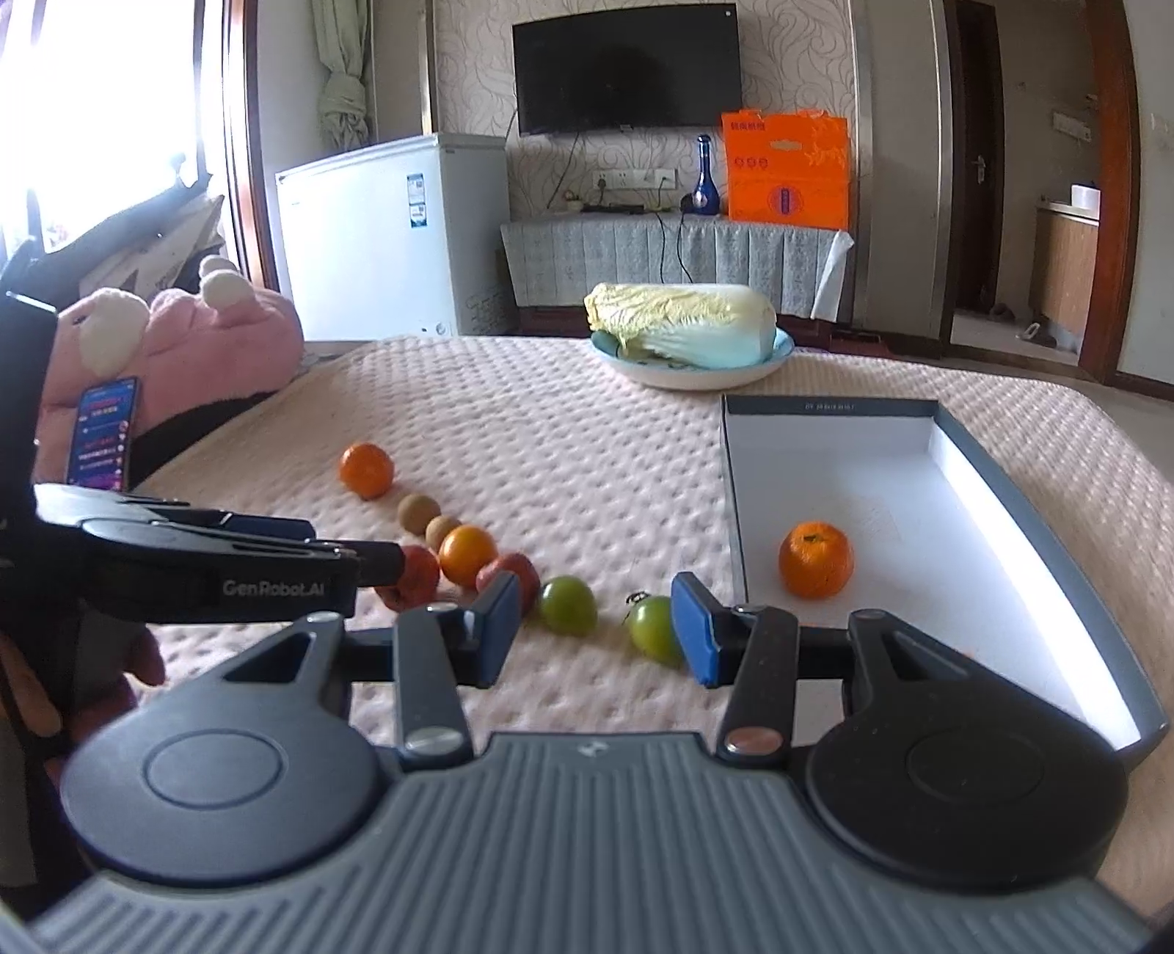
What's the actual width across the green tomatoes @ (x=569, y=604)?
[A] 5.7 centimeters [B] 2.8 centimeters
B

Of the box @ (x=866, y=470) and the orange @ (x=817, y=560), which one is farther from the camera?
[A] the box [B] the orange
A

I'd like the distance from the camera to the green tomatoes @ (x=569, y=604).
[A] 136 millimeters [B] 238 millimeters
B

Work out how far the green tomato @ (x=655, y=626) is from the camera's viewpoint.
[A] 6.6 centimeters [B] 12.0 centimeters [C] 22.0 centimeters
C

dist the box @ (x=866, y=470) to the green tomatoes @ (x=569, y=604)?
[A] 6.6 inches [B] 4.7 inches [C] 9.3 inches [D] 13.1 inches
C

